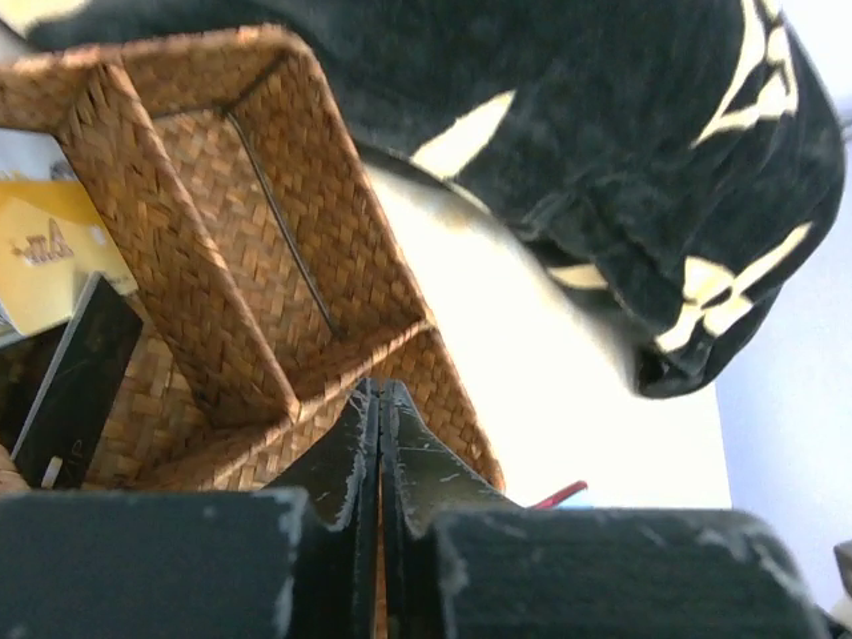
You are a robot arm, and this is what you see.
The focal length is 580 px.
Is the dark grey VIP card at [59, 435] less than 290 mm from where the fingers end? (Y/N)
Y
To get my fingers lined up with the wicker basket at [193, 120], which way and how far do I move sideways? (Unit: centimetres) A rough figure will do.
It comes to 10 cm left.
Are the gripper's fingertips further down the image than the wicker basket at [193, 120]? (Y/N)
Y.
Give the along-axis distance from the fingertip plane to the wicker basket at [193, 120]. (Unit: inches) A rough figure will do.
That'd be 8 in.
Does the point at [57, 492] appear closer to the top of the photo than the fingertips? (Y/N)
N.
